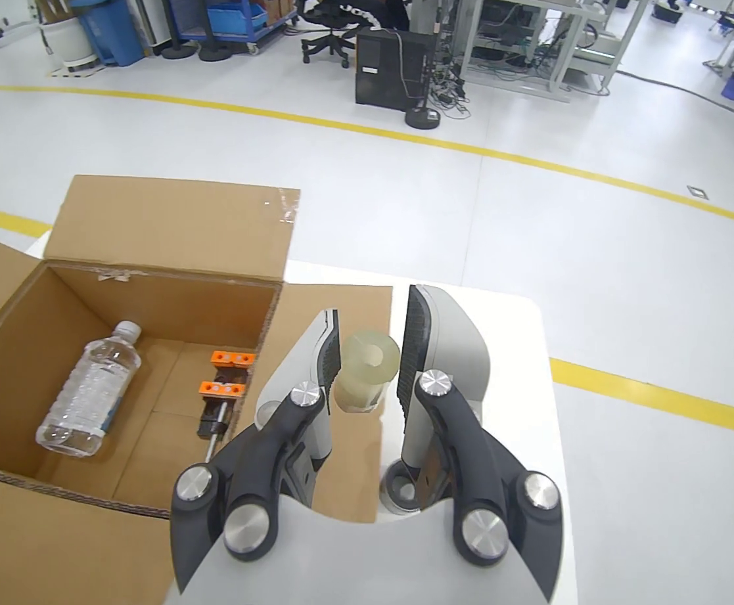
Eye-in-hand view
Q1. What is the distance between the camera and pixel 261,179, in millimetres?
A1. About 1768 mm.

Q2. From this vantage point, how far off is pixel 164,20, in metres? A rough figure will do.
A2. About 2.62 m.

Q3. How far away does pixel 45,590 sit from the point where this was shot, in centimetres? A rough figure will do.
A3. About 19 cm.

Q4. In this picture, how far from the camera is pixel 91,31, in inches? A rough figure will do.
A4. About 92 in.

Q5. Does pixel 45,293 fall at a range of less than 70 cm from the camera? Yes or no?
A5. Yes.

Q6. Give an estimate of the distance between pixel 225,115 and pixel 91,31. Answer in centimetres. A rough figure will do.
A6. About 155 cm.

